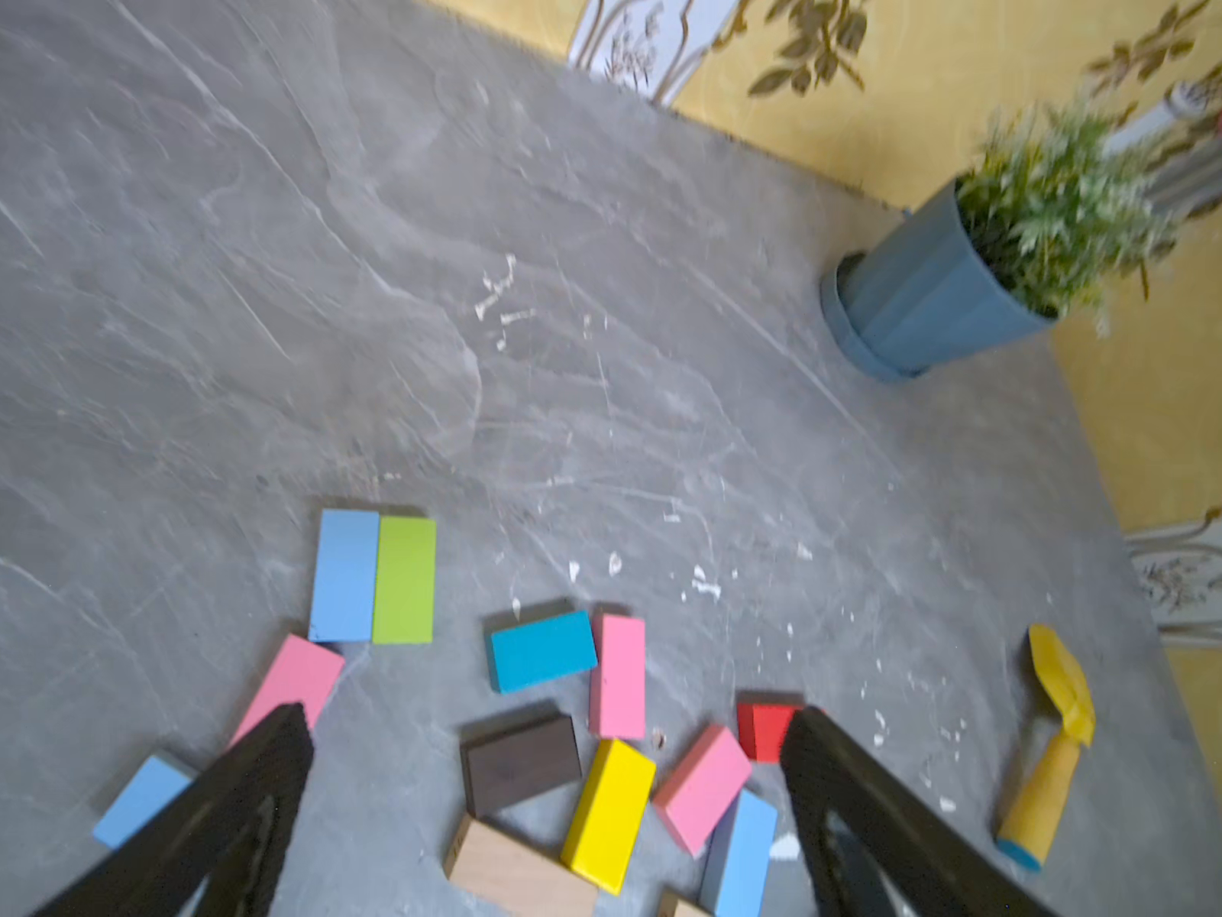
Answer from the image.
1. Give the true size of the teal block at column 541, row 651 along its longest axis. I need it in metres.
0.061 m
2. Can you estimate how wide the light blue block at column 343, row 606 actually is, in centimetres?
2.9 cm
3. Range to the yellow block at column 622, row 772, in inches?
10.9 in
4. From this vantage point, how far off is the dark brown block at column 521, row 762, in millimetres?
262 mm
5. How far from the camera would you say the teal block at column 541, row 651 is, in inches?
11.1 in
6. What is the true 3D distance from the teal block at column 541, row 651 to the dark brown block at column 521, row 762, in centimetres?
5.1 cm
